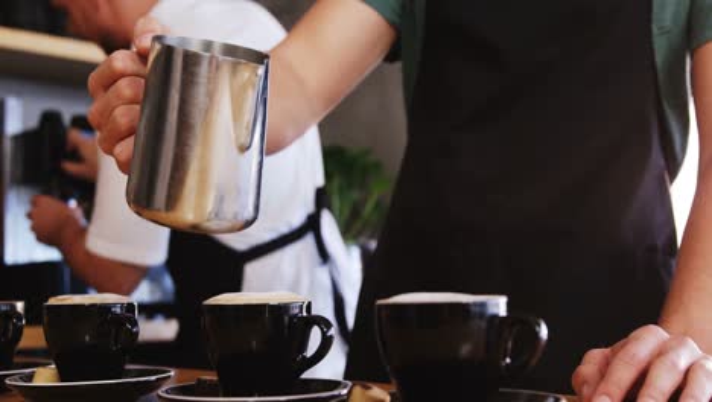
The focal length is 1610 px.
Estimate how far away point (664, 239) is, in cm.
158.5
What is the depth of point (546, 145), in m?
1.58
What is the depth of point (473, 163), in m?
1.61
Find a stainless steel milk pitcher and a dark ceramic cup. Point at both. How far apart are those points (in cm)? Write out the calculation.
Stainless steel milk pitcher: pixel (201, 136), depth ≈ 112.4 cm
Dark ceramic cup: pixel (262, 341), depth ≈ 119.3 cm
Difference across the image ≈ 15.5 cm
Depth difference = 119.3 − 112.4 = 6.9 cm
Straight-line distance = √(difference across the image² + depth difference²) = √(15.5² + 6.9²) = 17.0 cm
